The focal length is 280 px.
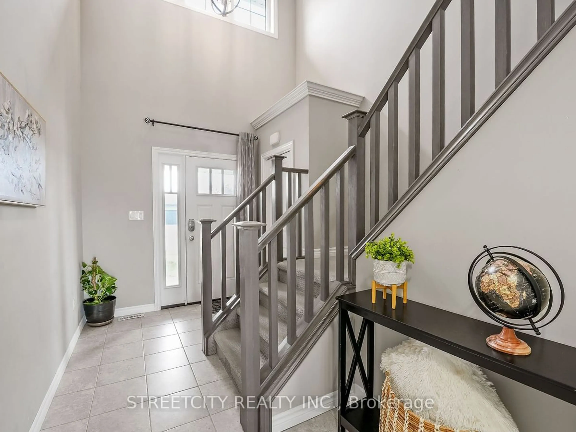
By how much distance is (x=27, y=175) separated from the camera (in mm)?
1596

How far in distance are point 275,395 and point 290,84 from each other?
177 inches

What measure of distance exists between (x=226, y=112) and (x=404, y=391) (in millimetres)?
3962

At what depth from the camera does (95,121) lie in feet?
11.1

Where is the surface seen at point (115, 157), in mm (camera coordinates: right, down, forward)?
(-2176, -737, 3478)

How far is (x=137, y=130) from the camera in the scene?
11.8 ft

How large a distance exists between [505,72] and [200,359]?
283 centimetres

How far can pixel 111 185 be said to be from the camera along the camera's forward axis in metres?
3.45

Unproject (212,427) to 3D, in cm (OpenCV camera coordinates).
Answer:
(-46, 128, 168)

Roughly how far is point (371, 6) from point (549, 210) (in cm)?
326

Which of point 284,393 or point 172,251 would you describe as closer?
point 284,393

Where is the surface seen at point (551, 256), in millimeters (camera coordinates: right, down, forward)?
(1017, 159, 1119)

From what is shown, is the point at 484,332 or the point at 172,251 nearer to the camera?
the point at 484,332

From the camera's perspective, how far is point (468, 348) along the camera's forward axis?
3.46 feet

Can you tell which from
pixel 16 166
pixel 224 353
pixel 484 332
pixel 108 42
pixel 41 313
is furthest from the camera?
pixel 108 42

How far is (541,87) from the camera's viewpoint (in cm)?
113

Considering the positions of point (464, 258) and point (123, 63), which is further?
point (123, 63)

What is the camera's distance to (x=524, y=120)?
117cm

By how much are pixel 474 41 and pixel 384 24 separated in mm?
2143

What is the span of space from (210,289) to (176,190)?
6.25ft

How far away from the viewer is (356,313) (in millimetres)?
1551

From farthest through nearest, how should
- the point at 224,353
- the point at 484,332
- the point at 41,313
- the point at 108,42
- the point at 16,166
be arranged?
the point at 108,42
the point at 224,353
the point at 41,313
the point at 16,166
the point at 484,332

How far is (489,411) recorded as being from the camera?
1119 mm
